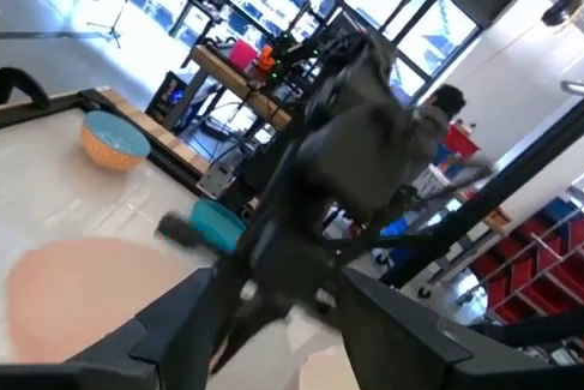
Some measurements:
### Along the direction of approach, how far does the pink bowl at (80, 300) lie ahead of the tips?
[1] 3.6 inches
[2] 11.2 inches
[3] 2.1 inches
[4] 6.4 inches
2

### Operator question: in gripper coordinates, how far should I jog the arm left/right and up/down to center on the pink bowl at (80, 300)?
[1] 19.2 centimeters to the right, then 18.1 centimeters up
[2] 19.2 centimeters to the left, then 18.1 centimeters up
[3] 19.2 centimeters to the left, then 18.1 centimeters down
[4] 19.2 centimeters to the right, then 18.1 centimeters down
3

